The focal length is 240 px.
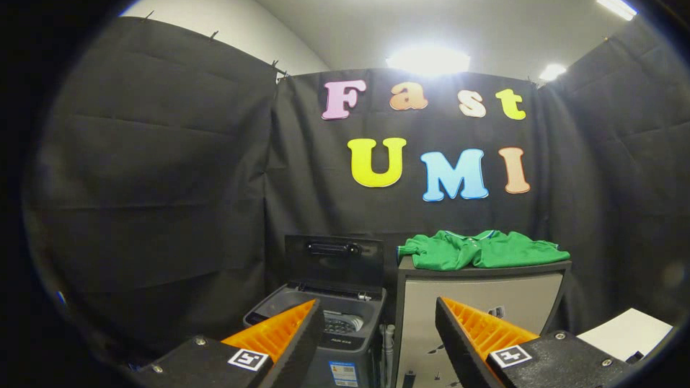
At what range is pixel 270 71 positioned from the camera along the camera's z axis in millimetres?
1311

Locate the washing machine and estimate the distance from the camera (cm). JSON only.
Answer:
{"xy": [329, 360], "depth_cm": 43.0}

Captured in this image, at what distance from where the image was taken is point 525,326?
328 mm

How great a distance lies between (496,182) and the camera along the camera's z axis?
1097 mm

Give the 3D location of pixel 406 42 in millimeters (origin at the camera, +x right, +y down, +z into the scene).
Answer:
(656, -2190, 2283)

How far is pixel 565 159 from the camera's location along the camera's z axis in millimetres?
882

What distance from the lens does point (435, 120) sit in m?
1.251

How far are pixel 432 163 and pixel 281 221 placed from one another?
0.892 m

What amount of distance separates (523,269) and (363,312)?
50.7 cm

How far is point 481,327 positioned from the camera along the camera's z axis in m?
0.089

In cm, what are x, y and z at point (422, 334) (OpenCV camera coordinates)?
(15.5, 35.0, 40.6)

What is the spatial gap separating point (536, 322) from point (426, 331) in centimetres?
27.0

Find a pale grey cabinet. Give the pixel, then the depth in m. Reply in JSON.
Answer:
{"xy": [425, 329], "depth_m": 0.403}

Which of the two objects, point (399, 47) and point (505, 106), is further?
point (399, 47)

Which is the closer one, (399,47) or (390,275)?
(390,275)

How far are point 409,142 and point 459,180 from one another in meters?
0.376

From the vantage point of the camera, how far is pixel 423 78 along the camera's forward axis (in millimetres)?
1307

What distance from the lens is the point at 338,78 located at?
4.528ft

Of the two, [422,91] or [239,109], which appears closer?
[239,109]
